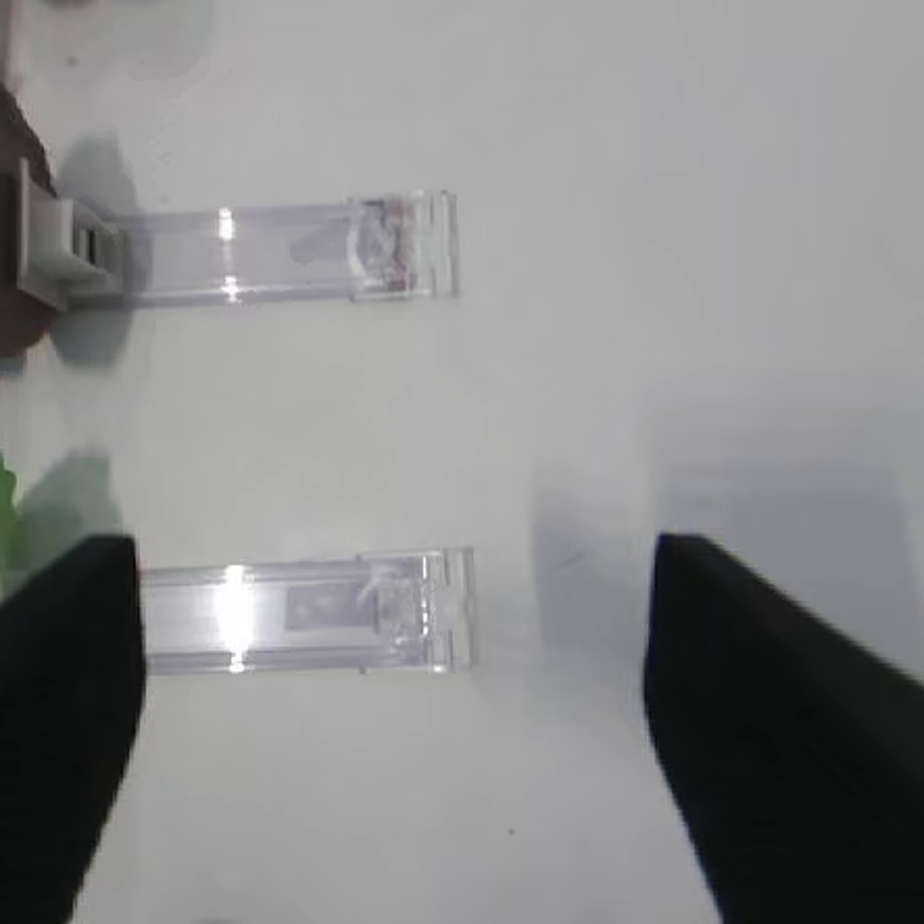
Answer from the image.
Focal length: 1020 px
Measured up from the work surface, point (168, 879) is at 0 inches.
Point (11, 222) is 2 inches above the work surface.
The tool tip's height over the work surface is 8 inches.
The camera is 13 inches above the work surface.
